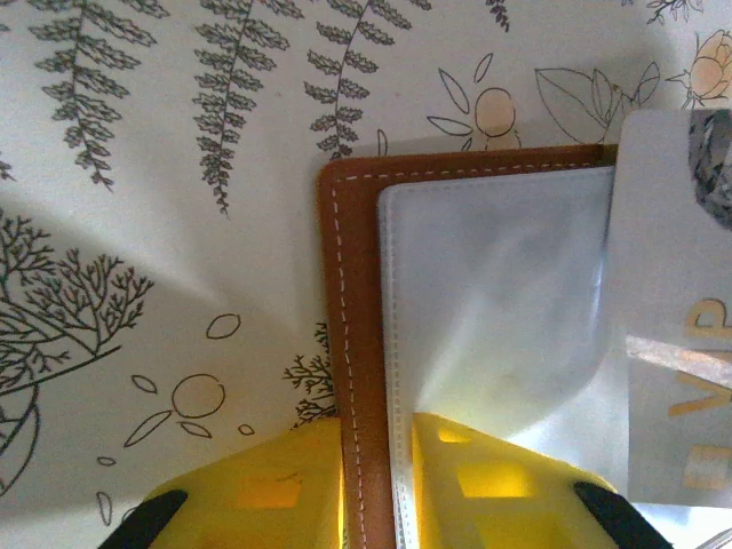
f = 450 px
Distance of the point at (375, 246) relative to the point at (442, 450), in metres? 0.038
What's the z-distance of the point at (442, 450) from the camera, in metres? 0.074
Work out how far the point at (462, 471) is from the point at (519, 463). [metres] 0.009
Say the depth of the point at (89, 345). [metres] 0.073
